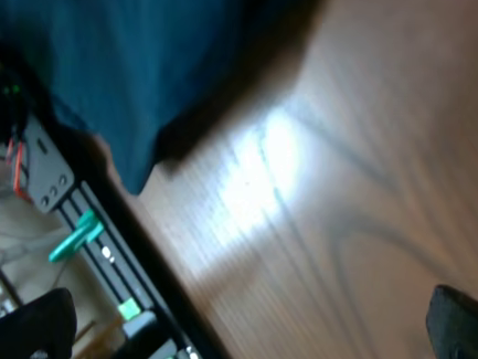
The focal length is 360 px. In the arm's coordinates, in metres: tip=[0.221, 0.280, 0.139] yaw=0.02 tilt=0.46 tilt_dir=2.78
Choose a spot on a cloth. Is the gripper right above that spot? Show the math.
Cloth: pixel (130, 50)
Where the gripper would land: (350, 183)
Offset right in the picture ~ -0.104 m
Offset up in the picture ~ 0.078 m
Picture right, in the arm's axes = (cos(yaw), sin(yaw)) = (cos(0.02), sin(0.02)) = (1.000, 0.020)
Picture up, in the arm's axes = (-sin(yaw), cos(yaw)) = (-0.020, 1.000)
Move = offset right * picture right + offset up * picture up = -0.104 * (1.000, 0.020) + 0.078 * (-0.020, 1.000) = (-0.106, 0.076) m
New position = tip + move = (0.221, 0.280) + (-0.106, 0.076) = (0.115, 0.356) m
Distance to move = sqrt((-0.106)**2 + 0.076**2) = 0.130 m
Lined up (within 0.02 m)? 0.130 >= 0.02, so no
